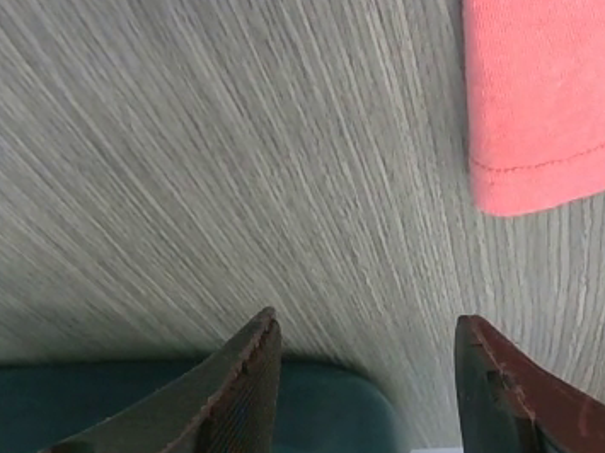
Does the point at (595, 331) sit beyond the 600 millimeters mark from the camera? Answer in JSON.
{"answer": false}
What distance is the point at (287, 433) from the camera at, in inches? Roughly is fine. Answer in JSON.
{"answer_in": 12}
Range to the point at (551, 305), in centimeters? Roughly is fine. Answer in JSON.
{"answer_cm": 29}
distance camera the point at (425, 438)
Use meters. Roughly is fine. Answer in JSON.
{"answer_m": 0.45}
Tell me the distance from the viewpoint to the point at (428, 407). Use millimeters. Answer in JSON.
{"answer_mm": 403}
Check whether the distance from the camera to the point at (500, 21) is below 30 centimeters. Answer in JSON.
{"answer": true}
